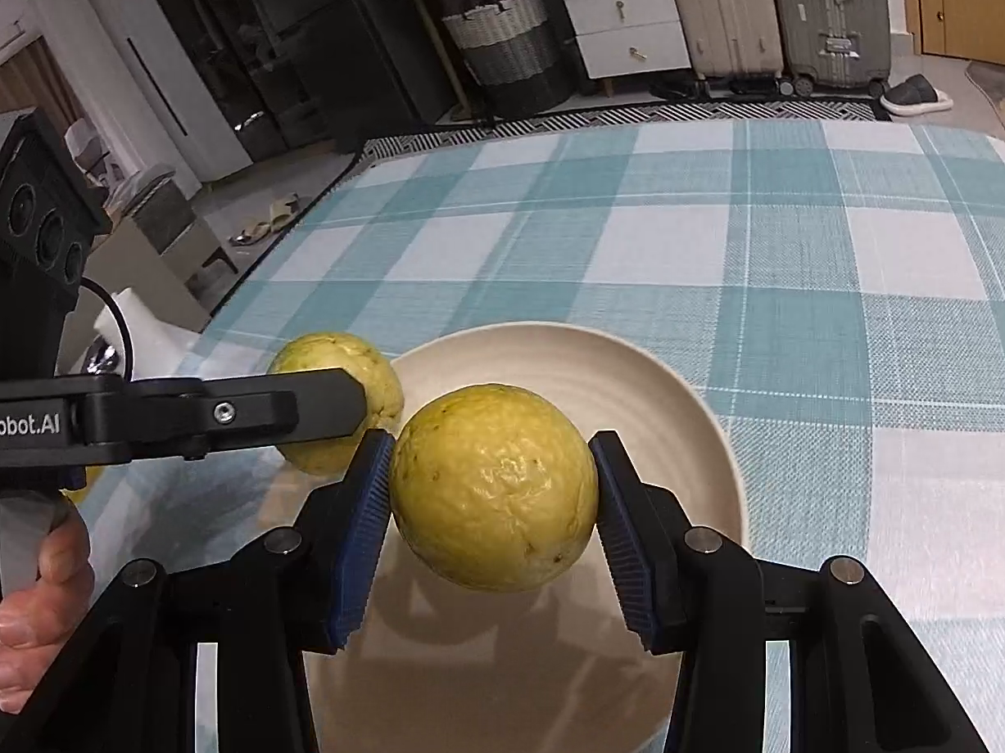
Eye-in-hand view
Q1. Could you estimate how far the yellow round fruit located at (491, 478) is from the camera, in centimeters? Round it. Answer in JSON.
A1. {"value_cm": 9}

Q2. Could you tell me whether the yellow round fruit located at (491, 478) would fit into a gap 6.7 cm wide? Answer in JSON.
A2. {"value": true}

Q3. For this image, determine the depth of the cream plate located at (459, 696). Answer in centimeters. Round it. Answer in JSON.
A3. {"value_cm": 14}

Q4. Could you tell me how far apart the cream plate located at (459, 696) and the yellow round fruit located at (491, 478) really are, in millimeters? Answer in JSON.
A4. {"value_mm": 116}

